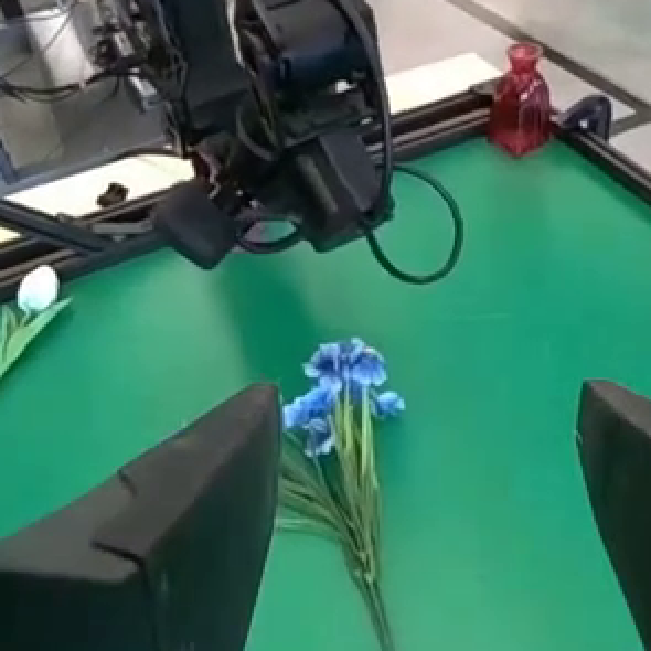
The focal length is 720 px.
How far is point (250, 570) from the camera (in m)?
0.09
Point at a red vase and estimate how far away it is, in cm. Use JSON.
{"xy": [519, 118], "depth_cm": 77.3}
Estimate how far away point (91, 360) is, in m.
0.62
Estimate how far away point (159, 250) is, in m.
0.72
